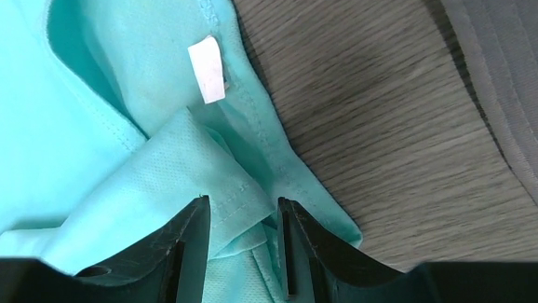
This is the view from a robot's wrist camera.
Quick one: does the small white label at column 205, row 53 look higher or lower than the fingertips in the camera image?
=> higher
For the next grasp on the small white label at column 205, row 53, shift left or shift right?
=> left
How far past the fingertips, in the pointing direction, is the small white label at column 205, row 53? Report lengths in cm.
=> 5.0 cm
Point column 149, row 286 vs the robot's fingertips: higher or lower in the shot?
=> lower
